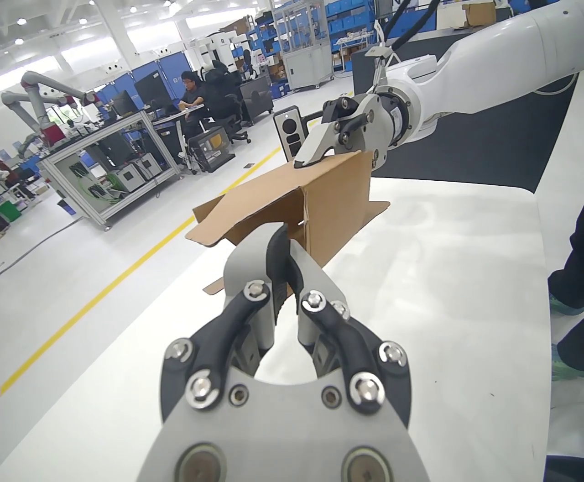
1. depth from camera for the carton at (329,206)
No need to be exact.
Approximately 0.17 metres.
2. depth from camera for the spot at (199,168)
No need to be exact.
Approximately 2.98 metres.
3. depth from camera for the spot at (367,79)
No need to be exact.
Approximately 0.85 metres.
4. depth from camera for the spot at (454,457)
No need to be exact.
Approximately 0.18 metres.
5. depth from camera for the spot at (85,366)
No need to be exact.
Approximately 1.18 metres.
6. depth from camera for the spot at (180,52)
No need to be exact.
Approximately 4.51 metres.
